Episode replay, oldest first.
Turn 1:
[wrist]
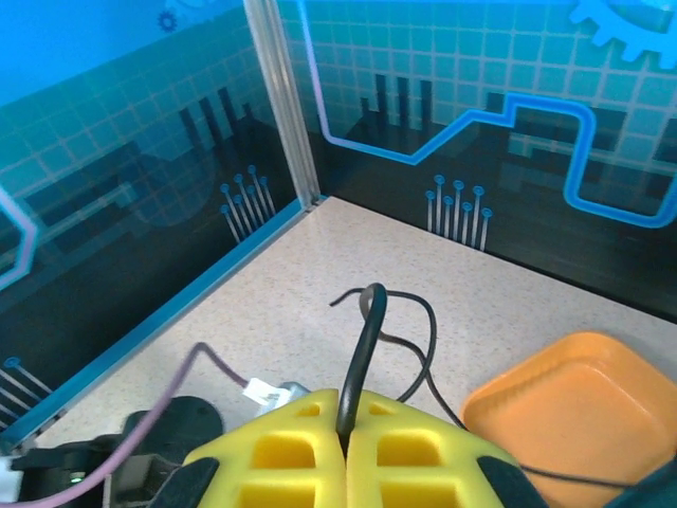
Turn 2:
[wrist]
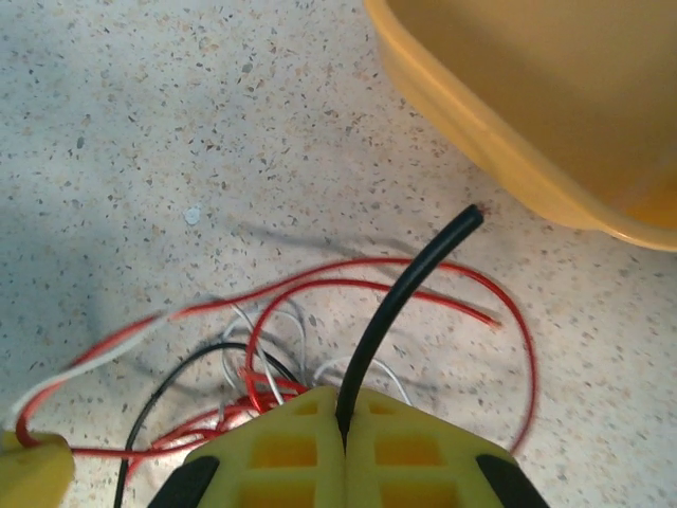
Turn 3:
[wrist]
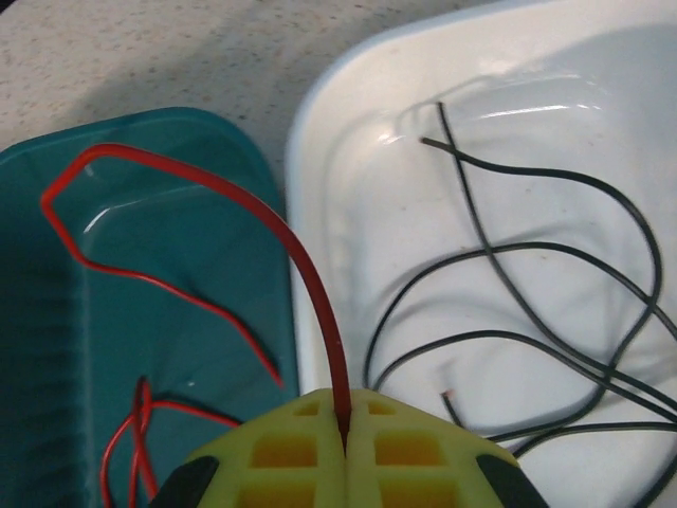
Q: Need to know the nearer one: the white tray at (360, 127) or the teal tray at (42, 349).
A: white tray
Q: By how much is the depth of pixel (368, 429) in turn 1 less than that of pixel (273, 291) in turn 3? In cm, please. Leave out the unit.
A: 14.8
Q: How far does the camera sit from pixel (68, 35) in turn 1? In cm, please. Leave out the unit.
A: 53.7
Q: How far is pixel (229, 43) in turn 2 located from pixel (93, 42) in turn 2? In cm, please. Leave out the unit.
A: 6.4
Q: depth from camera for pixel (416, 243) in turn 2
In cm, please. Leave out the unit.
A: 18.2
